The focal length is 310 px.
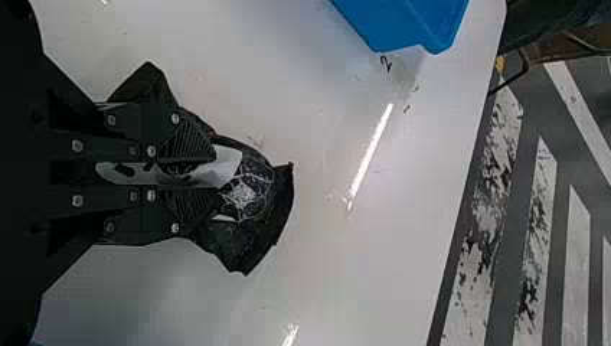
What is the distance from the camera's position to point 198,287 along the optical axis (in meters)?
0.202

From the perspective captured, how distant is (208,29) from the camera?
0.227 m

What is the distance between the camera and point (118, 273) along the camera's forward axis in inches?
7.02

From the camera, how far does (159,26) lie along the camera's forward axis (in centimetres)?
20.7

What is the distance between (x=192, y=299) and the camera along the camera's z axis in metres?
0.199

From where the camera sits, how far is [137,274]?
0.184m

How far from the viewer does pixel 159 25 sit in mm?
207
